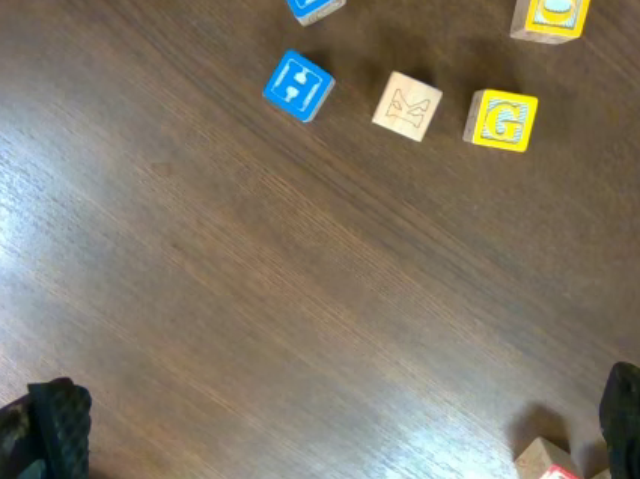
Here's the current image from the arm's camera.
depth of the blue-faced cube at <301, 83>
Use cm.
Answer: approx. 27.9 centimetres
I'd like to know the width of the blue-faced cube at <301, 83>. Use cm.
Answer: approx. 3.2 centimetres
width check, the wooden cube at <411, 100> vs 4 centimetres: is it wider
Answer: no
